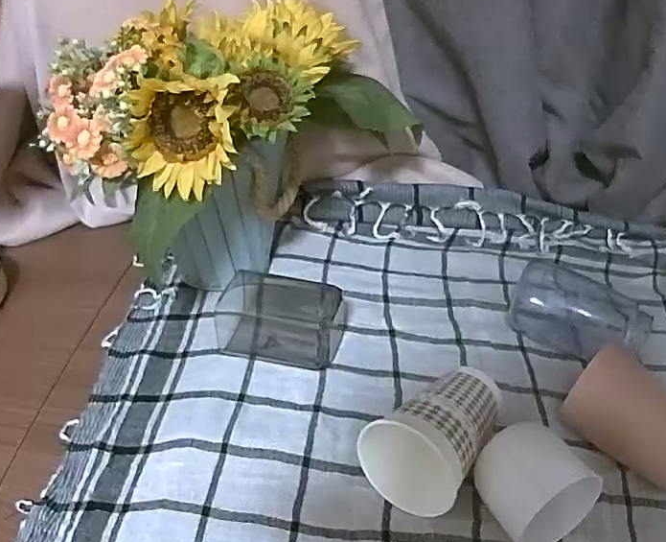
Q: If you measured straight from the white cup located at (536, 488) to the patterned paper cup located at (430, 440) with a ruler, what would you get? In inches, please. No need to be exact.
A: A straight line from the white cup located at (536, 488) to the patterned paper cup located at (430, 440) would be 3 inches long.
Q: Depth of the white cup located at (536, 488) from the viewer? In inches, please. No need to be exact.
A: The camera sees the white cup located at (536, 488) at a depth of 12 inches.
Q: Depth to the tan cup located at (631, 416), please. In inches, please. No need to be exact.
A: From the lens, the tan cup located at (631, 416) is about 14 inches away.
Q: At what distance from the camera does pixel (301, 202) appear? In inches, please. No need to be exact.
A: The image puts pixel (301, 202) at a depth of 26 inches.
Q: Looking at this photo, is the patterned paper cup located at (430, 440) farther from the camera than the sunflower vase located at (224, 220)? (Y/N)
A: N.
Q: Depth reading at pixel (133, 346)? In inches, please. No need to be exact.
A: Seen from the camera, pixel (133, 346) lies at a depth of 20 inches.
